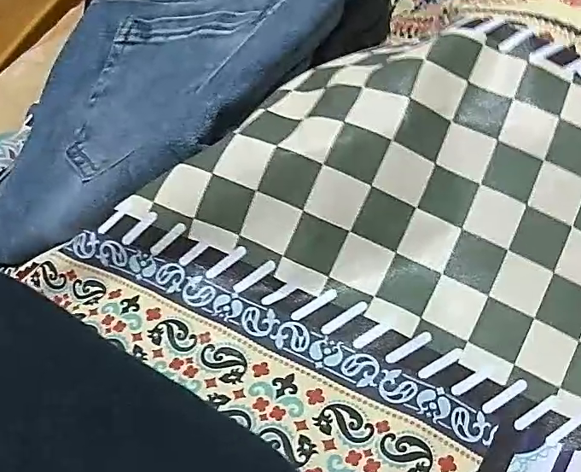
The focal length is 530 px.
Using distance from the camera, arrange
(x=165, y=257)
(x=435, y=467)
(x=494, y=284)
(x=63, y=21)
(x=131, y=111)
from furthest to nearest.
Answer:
(x=63, y=21), (x=131, y=111), (x=165, y=257), (x=494, y=284), (x=435, y=467)

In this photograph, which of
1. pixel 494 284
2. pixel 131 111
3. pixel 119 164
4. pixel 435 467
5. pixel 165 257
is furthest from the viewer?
pixel 131 111

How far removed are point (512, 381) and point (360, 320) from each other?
4.6 centimetres

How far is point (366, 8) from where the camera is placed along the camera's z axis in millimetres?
279

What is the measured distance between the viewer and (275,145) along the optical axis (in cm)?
15.7

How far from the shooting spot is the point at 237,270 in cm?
15.8

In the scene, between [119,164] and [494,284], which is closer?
[494,284]

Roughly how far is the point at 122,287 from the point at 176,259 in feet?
0.064

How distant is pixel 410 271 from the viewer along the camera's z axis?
0.151m

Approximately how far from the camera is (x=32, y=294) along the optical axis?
170 mm

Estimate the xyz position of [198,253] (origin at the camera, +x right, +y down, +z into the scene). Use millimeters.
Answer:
(-28, 5, 161)

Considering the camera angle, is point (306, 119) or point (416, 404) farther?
point (306, 119)

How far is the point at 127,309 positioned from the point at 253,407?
5.3cm

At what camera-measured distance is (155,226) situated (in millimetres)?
163

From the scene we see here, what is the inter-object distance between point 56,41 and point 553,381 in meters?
0.477

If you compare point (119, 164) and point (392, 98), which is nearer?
point (392, 98)

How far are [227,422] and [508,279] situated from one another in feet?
0.293

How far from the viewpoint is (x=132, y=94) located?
0.283 metres

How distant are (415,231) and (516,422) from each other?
0.200ft

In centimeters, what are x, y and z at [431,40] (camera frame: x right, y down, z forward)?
(4.5, -6.6, 16.1)

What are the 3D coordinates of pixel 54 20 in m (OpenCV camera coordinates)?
(-0.285, -0.288, 0.577)

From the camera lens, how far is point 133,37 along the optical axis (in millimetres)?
316

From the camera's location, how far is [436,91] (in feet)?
0.502
